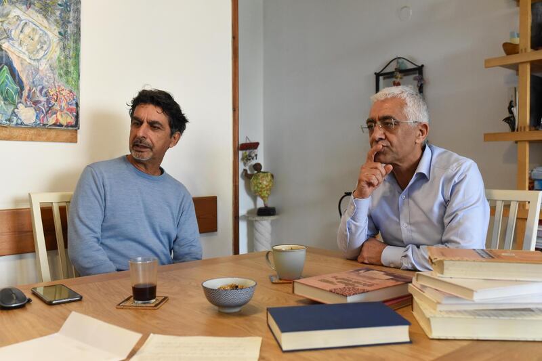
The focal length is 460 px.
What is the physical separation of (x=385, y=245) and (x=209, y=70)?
1.54 meters

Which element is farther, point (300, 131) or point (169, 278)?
point (300, 131)

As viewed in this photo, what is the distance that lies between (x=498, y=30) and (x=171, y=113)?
206 centimetres

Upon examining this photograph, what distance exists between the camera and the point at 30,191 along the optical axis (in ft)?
6.40

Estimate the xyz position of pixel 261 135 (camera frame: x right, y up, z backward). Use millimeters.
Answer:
(-93, 429, -4379)

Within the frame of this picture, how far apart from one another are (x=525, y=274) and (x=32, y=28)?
1.97m

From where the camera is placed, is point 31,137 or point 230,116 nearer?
point 31,137

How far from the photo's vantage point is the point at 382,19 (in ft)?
11.2

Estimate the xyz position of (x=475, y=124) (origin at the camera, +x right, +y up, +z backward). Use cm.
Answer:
(130, 36, -295)

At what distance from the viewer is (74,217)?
5.79ft

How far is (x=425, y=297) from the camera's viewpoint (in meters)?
0.88

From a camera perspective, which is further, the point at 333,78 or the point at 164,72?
the point at 333,78

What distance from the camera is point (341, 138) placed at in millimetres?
3707

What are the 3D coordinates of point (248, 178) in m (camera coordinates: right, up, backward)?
(-0.20, 0.02, -4.23)

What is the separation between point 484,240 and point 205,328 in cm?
113

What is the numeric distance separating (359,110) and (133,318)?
2.93 meters

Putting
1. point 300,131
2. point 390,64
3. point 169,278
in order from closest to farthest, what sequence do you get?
1. point 169,278
2. point 390,64
3. point 300,131

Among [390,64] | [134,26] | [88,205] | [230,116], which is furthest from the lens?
[390,64]

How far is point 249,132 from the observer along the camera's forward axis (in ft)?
14.0

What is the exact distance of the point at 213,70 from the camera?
2631 mm

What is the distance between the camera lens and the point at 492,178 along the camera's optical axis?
2.88 meters

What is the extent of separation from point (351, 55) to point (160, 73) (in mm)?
1784

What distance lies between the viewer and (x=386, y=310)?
0.86 meters
